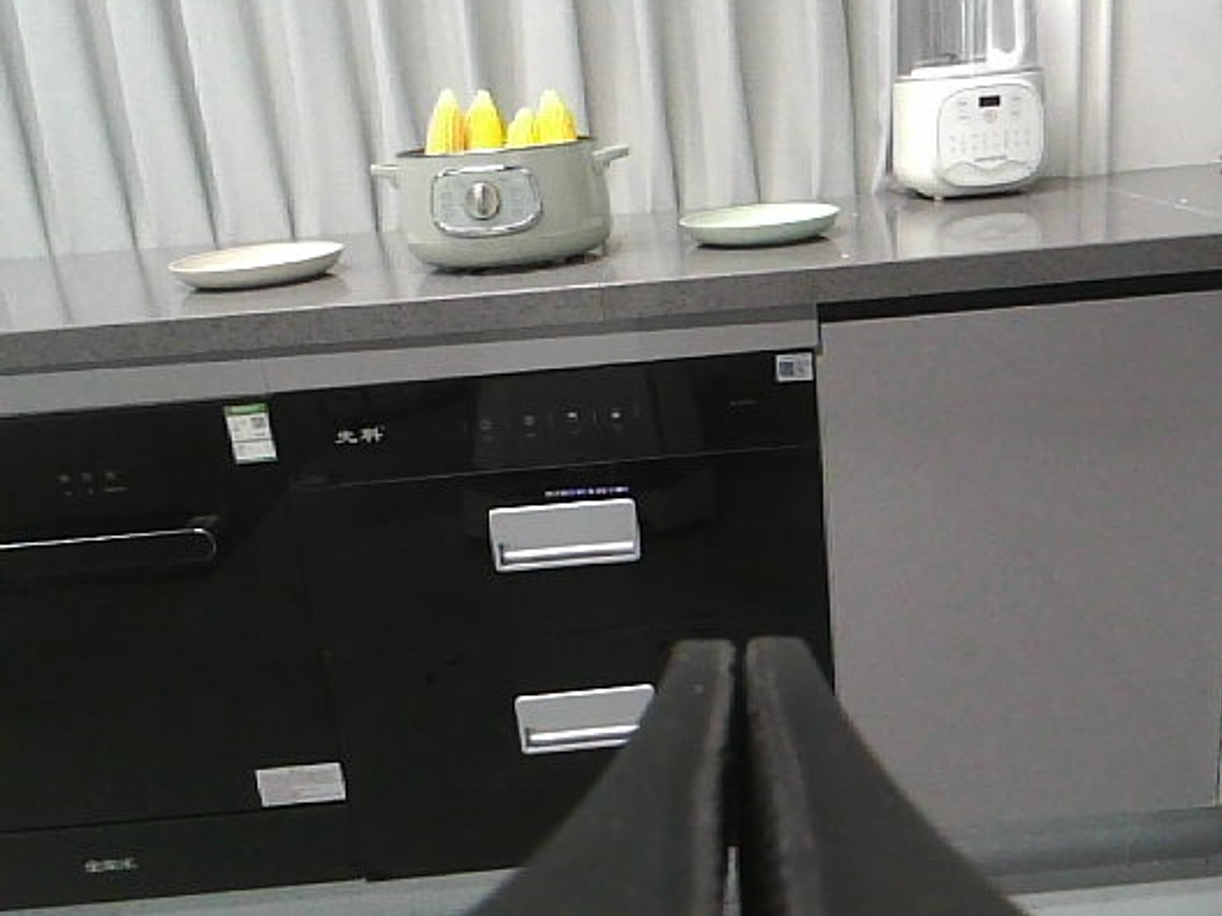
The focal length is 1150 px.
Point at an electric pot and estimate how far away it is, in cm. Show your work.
Pixel: (527, 205)
Edges: (403, 213), (606, 196)
Apparent size = √((606 - 403)² + (213 - 196)²) = 204 px
Actual size ≈ 23.3 cm
Depth = focal length × actual size / apparent size = 1150 × 23.3 / 204 = 131.3 cm
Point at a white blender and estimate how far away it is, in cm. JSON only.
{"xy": [965, 91], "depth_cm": 157.8}
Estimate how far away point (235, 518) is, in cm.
128.3
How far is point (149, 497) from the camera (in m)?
1.271
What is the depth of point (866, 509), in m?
1.312
